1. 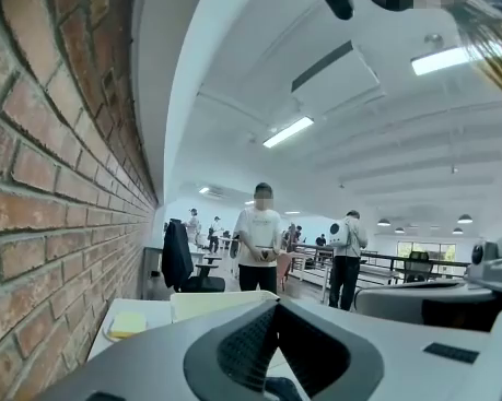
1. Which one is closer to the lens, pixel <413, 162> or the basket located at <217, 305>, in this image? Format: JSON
{"result": "basket located at <217, 305>"}
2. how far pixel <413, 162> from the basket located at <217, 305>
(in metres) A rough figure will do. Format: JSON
{"result_m": 5.0}
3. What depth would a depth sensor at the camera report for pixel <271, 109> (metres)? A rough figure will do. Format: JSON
{"result_m": 2.5}
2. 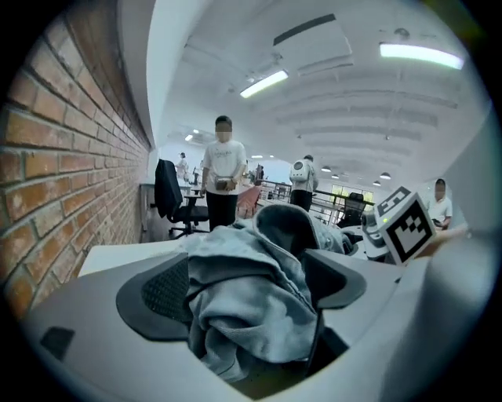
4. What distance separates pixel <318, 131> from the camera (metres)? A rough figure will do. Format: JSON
{"result_m": 3.6}
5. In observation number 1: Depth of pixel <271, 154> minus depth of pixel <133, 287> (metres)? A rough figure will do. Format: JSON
{"result_m": 3.0}
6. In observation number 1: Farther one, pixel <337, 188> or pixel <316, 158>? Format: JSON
{"result": "pixel <337, 188>"}
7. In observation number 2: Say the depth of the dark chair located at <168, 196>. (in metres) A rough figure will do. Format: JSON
{"result_m": 1.2}
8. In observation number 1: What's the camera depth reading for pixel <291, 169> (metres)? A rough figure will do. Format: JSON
{"result_m": 4.4}
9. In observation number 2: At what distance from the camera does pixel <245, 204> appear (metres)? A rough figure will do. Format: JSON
{"result_m": 2.7}
